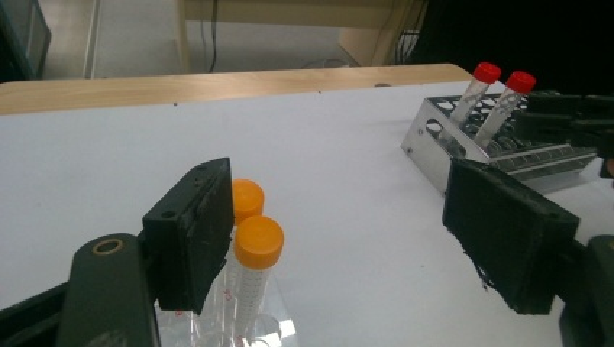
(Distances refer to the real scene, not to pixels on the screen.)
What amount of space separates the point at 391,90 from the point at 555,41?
0.894 meters

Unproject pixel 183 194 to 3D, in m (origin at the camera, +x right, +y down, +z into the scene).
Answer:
(-0.029, 0.005, 0.075)

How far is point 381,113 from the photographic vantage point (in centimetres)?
45.2

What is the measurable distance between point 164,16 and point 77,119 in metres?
2.213

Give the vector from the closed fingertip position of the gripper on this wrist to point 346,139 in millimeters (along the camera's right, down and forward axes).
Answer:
(40, -44, 281)

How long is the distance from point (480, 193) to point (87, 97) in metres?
0.456

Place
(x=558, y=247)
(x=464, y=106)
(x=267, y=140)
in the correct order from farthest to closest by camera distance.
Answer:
(x=267, y=140) > (x=464, y=106) > (x=558, y=247)

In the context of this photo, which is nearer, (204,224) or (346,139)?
(204,224)

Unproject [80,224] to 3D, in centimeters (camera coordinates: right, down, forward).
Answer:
(-18.0, 4.1, 24.8)

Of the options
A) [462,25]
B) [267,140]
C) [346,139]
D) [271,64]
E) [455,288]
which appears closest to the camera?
[455,288]

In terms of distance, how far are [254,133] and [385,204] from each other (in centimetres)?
16.9

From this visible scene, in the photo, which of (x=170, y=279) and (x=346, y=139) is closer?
(x=170, y=279)

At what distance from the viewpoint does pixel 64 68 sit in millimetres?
1527

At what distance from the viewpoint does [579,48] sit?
0.953m

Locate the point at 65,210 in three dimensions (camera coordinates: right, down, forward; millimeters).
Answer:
(-197, 30, 255)

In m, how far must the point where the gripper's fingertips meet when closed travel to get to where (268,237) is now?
0.041

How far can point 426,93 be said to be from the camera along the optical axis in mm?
525

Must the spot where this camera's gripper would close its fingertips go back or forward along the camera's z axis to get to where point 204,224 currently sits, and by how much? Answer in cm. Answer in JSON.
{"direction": "back", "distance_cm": 3.6}

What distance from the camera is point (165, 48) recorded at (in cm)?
184.8

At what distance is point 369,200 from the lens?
12.87 inches

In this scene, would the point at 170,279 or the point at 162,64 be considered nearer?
the point at 170,279

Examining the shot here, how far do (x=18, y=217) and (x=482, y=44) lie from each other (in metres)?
1.503

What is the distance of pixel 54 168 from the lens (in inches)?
11.10

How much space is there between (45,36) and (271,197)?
1.827m

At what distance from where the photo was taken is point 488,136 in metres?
0.318

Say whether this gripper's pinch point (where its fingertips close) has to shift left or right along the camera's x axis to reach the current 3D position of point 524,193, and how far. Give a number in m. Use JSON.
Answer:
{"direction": "right", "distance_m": 0.041}

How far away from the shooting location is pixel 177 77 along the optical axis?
0.458 meters
